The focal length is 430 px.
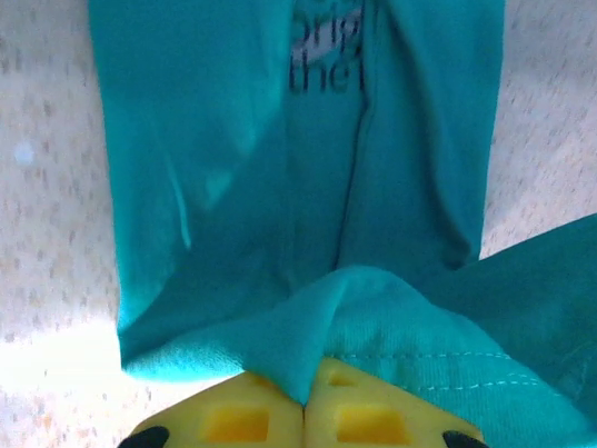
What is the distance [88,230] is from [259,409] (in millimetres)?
140

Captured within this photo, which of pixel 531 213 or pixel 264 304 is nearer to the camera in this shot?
pixel 264 304

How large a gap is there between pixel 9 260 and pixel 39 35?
8.7cm

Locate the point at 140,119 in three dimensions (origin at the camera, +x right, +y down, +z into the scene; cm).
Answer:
(-6.4, -4.2, 17.5)

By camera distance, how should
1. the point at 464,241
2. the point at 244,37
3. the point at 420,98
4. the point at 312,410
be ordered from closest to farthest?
the point at 312,410
the point at 244,37
the point at 420,98
the point at 464,241

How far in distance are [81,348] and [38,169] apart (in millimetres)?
81

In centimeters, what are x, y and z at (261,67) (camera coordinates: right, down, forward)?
(-1.6, -6.9, 18.9)

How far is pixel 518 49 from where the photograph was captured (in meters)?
0.26

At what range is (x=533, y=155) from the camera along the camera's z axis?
0.952ft

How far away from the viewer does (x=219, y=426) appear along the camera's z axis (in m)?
0.07

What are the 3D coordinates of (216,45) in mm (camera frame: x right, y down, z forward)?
(-34, -74, 178)

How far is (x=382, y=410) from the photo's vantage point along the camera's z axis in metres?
0.07

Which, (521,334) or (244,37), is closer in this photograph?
(521,334)

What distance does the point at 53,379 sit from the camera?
189 mm

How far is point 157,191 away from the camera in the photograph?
18.4 cm

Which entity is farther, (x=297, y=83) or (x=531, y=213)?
(x=531, y=213)

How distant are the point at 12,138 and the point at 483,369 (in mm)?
178

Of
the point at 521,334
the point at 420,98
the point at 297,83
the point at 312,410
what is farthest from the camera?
the point at 420,98

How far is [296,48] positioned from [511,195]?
18.2 cm

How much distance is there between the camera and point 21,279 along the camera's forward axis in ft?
0.57

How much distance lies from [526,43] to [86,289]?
0.922 feet

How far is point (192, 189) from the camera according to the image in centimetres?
19.1

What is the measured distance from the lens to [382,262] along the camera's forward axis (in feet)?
0.81
